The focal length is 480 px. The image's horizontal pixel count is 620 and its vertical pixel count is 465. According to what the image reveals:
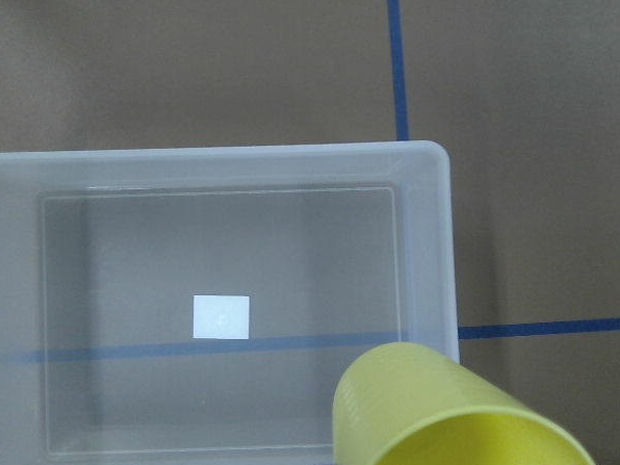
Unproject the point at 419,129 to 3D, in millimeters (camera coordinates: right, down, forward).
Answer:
(90, -85, 398)

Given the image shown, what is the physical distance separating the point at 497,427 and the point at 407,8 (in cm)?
33.8

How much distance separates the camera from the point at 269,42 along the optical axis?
1.310 ft

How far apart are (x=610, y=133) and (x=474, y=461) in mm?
326

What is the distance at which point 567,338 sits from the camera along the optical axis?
15.48 inches

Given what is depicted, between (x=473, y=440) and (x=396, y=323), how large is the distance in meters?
0.199

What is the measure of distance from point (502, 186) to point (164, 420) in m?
0.332

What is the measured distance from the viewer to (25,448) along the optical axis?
367mm

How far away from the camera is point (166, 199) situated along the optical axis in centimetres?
39.1

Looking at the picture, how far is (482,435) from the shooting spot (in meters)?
0.192

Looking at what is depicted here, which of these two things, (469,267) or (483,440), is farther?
(469,267)

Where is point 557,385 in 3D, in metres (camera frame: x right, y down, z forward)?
(0.200, 0.124, 0.392)

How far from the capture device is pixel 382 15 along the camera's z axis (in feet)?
1.318

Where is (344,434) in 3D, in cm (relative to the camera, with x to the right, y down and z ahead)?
(1.2, 6.8, 16.4)

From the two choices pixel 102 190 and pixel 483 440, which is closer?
pixel 483 440

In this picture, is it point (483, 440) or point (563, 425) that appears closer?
point (483, 440)

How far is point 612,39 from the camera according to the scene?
404mm

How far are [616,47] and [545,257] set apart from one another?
0.186 meters

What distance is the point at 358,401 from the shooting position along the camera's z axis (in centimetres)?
17.3

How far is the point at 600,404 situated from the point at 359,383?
312 millimetres

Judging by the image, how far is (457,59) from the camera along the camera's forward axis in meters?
0.401
